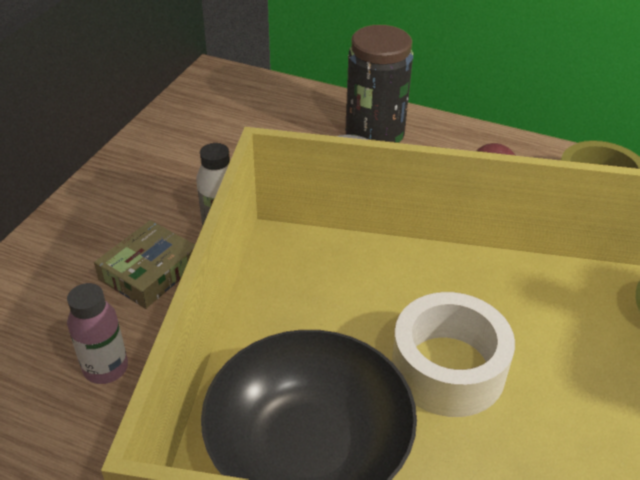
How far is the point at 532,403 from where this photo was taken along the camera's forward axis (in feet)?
2.258

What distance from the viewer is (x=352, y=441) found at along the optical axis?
0.653m

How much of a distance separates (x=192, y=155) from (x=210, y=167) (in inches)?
7.34

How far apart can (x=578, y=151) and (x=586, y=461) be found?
390mm

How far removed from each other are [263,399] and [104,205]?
0.339 meters

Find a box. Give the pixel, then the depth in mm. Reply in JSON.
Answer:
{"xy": [145, 263], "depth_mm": 777}

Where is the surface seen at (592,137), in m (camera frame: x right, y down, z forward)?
(0.447, -0.168, 1.260)

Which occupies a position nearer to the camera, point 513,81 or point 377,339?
point 377,339

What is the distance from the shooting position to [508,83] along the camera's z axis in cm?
125.8

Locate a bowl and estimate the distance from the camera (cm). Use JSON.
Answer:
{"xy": [309, 410], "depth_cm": 67.5}

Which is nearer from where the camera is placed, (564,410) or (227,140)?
(564,410)

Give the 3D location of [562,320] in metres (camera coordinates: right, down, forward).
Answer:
(0.240, 0.080, 0.761)

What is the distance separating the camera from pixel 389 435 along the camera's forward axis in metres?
0.642

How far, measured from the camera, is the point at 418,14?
124.4 cm

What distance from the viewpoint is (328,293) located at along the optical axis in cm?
78.3

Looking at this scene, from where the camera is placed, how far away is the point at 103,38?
0.905 metres

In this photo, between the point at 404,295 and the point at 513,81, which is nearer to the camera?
the point at 404,295

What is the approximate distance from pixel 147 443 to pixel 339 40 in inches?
36.62

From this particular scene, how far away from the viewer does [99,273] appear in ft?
2.577
